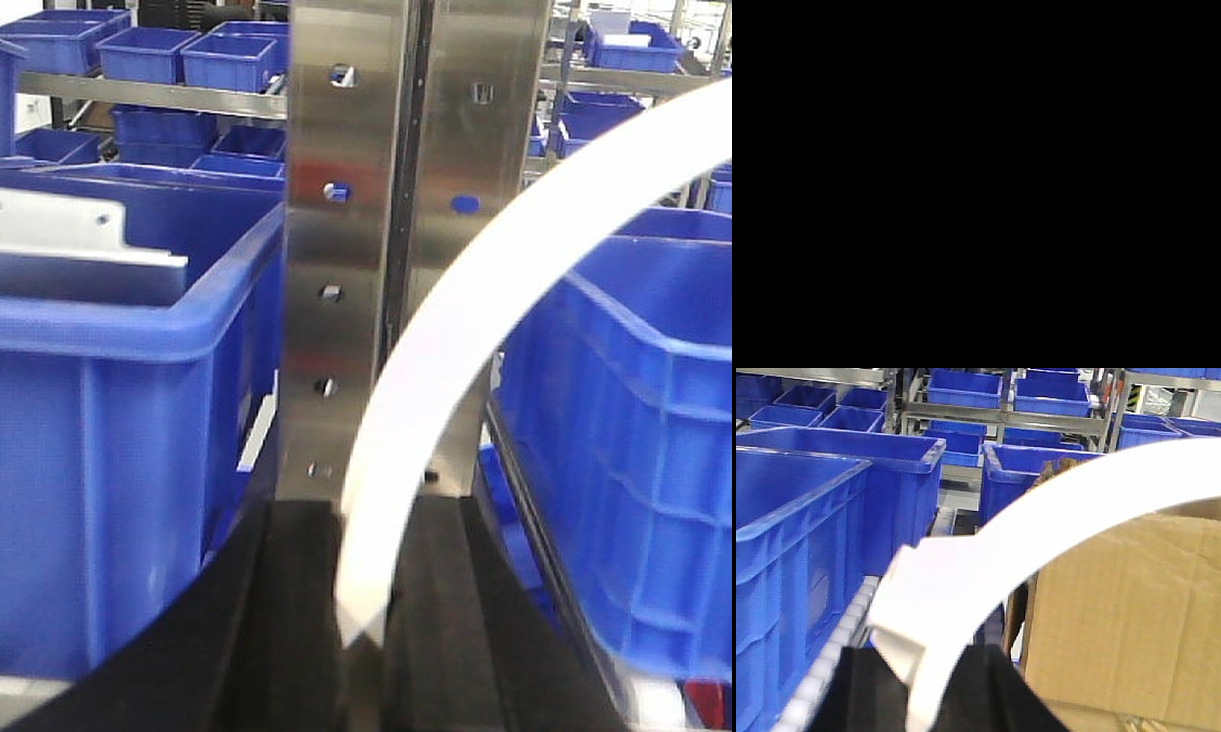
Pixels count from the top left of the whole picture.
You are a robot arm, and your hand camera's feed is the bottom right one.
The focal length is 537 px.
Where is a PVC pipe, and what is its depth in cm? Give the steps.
Pixel: (1050, 513)
Edges: (889, 665), (1192, 439)
Size in pixels = sqrt((1192 - 889)^2 + (665 - 439)^2) = 378 px
Real size: about 7.7 cm
Depth = focal length * real size / size in pixels = 537 * 7.7 / 378 = 10.9 cm
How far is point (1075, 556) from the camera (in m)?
0.383
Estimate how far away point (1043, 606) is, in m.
0.398
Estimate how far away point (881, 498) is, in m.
0.728
